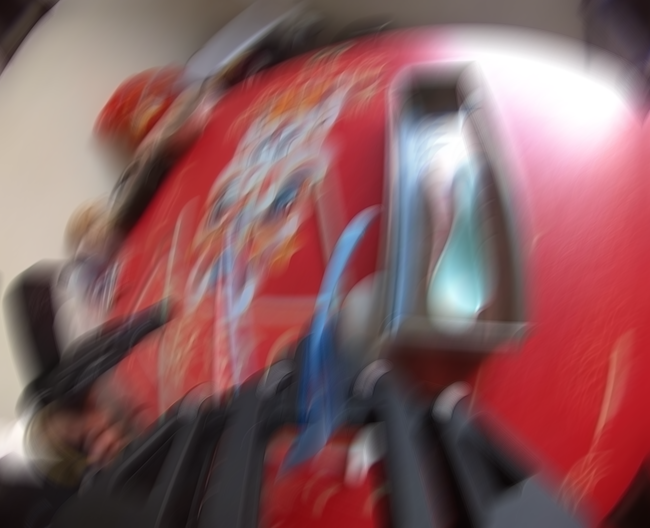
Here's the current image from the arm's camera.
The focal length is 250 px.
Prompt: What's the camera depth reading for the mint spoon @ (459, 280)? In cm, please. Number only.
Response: 14.5

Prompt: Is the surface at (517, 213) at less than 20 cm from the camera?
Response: yes

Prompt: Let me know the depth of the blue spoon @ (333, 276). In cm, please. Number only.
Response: 12.2

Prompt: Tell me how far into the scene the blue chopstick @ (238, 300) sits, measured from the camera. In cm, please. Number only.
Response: 25.6

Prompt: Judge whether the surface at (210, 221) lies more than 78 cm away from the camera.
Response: no

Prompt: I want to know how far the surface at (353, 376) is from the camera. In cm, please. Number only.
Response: 7.8

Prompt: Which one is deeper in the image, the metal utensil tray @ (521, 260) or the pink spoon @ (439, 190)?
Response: pink spoon

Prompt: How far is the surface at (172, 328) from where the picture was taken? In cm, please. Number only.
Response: 30.5

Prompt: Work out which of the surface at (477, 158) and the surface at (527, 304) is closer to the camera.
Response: surface at (527, 304)

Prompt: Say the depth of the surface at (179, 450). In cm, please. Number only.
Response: 4.2

